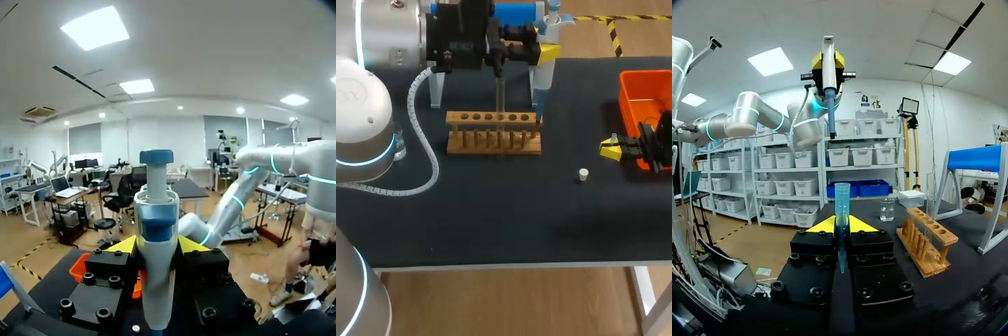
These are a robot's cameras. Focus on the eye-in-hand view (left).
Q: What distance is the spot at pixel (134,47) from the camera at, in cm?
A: about 151.8 cm
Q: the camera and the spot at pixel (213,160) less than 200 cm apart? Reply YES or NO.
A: NO
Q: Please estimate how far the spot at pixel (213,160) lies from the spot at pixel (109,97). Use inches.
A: about 141.6 in
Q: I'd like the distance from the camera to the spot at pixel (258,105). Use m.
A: about 3.382 m
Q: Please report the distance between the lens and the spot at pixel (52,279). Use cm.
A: about 40.7 cm
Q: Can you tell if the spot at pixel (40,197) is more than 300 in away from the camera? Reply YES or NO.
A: NO
